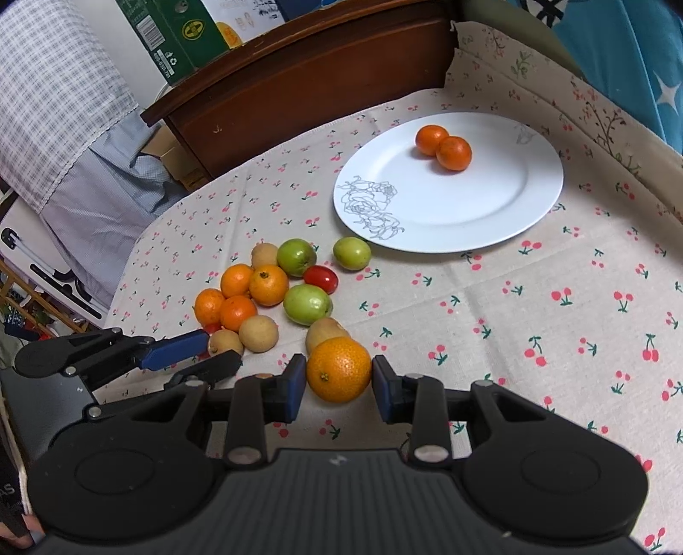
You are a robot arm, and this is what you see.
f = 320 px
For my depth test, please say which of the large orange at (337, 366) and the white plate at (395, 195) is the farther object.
the white plate

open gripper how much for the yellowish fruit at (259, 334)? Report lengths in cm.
around 2.7 centimeters

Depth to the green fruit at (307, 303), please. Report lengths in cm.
around 21.0 centimeters

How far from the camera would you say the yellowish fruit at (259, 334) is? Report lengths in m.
around 0.213 meters

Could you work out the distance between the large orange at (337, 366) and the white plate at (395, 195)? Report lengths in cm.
around 18.1 centimeters

